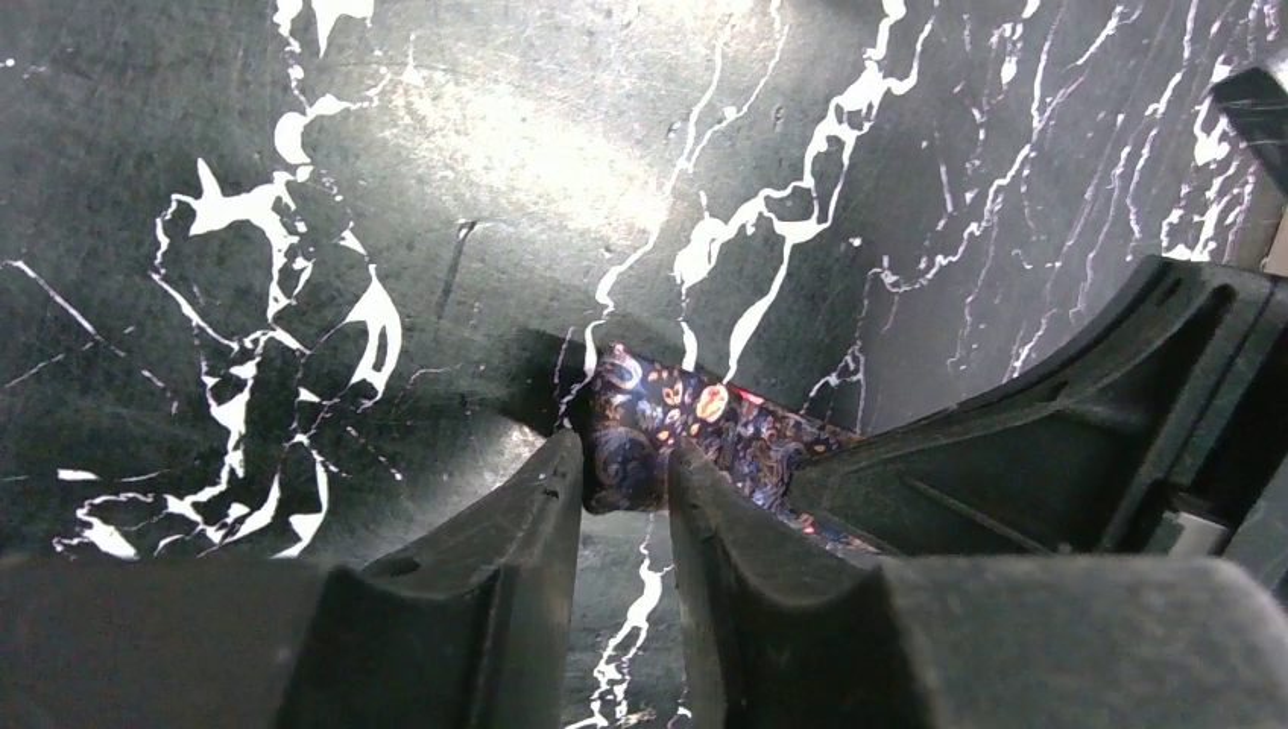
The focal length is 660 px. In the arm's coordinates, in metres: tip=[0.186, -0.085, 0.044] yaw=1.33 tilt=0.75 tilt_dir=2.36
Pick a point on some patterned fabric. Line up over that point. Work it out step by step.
Patterned fabric: pixel (659, 403)
Going straight down, the gripper lands at: (598, 431)
Gap right in the picture ~ 0.019 m
Gap up in the picture ~ 0.004 m
Picture right, in the arm's axes = (cos(yaw), sin(yaw)) = (cos(1.33), sin(1.33)) = (0.238, 0.971)
Picture up, in the arm's axes = (-sin(yaw), cos(yaw)) = (-0.971, 0.238)
Move = gap right * picture right + gap up * picture up = 0.019 * (0.238, 0.971) + 0.004 * (-0.971, 0.238) = (0.001, 0.019) m
New position = tip + move = (0.186, -0.085) + (0.001, 0.019) = (0.187, -0.066) m
Length of the move = sqrt(0.001**2 + 0.019**2) = 0.019 m
Lined up already (within 0.02 m)? 0.019 < 0.02, so yes
